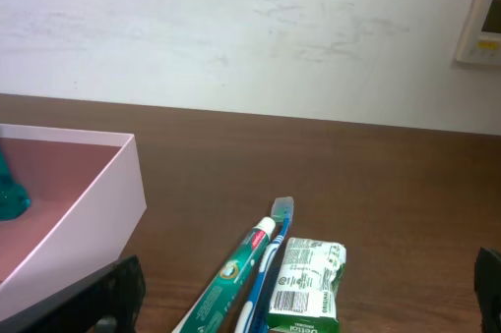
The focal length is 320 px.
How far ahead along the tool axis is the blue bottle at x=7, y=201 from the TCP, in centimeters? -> About 18.9 centimeters along the axis.
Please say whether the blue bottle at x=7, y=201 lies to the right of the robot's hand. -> No.
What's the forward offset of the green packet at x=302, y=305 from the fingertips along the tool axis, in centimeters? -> That'd be 9.8 centimeters.
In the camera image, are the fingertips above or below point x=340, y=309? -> The fingertips appear above point x=340, y=309 in the camera image.
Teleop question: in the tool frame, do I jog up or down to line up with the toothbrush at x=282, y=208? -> In the end effector's frame, the vertical direction toward the toothbrush at x=282, y=208 is down.
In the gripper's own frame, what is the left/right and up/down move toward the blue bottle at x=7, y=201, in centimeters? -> It's 28.4 centimeters left and 9.9 centimeters down in the gripper's frame.
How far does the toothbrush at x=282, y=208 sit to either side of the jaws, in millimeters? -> Maybe 17 millimeters left.
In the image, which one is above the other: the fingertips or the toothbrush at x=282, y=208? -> In the image, the toothbrush at x=282, y=208 is above the fingertips.
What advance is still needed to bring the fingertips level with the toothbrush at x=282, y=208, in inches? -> 9.2 inches in the pointing direction.
